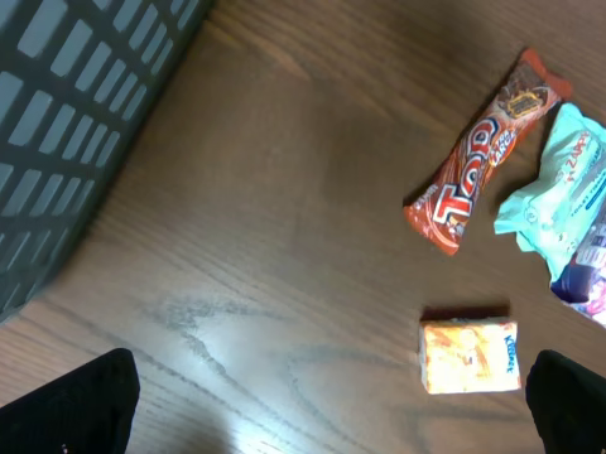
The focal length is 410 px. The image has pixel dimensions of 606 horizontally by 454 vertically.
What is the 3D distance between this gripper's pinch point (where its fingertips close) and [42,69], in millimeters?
177

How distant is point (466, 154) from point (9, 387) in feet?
1.30

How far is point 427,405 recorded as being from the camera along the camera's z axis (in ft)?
1.08

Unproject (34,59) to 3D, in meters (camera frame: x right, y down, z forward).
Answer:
(-0.109, -0.069, 0.175)

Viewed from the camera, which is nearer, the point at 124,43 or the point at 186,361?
the point at 124,43

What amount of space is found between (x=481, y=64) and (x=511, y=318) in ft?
0.70

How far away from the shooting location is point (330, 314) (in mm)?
330

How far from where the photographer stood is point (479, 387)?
29.9 centimetres

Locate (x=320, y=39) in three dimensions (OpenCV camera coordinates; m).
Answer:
(0.014, -0.153, 0.334)

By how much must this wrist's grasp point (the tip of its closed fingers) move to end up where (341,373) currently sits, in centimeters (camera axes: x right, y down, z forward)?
(2.6, 8.5, 23.4)

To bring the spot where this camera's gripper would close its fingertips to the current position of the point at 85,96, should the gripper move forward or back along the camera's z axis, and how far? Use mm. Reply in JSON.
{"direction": "forward", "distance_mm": 128}

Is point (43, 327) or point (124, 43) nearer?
point (124, 43)

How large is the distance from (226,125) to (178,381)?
20.7cm

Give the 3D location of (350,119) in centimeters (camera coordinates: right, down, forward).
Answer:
(3.9, -8.8, 33.2)

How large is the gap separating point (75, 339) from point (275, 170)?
0.20m

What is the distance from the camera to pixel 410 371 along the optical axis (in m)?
0.33

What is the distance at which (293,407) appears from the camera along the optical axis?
1.079 ft

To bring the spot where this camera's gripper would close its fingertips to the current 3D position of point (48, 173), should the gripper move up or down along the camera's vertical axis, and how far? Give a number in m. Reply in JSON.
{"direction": "up", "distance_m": 0.063}

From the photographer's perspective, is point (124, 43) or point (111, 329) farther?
point (111, 329)

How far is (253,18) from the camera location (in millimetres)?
334

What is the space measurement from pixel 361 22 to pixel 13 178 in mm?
270

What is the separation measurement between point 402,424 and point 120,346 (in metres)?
0.23

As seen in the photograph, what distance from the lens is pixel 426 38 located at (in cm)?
33.3

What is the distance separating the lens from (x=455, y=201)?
30.4cm

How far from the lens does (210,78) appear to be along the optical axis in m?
0.33
